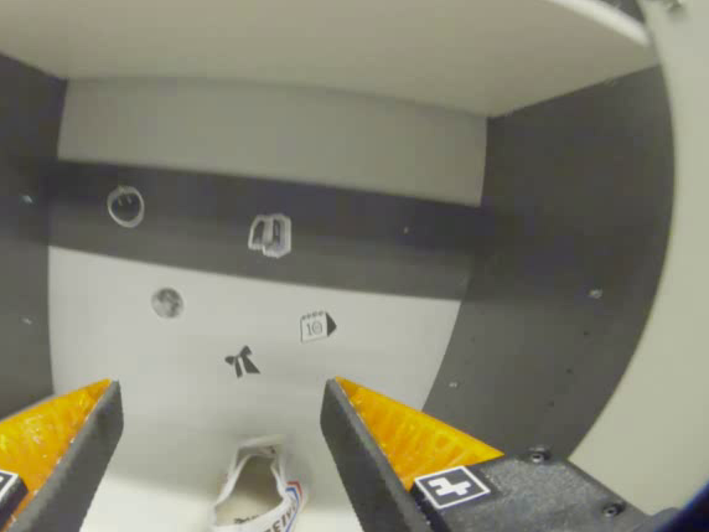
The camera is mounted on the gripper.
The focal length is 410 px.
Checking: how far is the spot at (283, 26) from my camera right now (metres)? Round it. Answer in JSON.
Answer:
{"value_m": 0.22}
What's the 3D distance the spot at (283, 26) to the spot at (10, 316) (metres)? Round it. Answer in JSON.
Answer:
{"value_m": 0.40}
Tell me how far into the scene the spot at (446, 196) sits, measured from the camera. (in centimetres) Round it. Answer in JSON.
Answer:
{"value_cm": 42}
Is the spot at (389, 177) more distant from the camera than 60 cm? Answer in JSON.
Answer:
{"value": false}
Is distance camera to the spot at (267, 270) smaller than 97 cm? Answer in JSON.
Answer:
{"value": true}
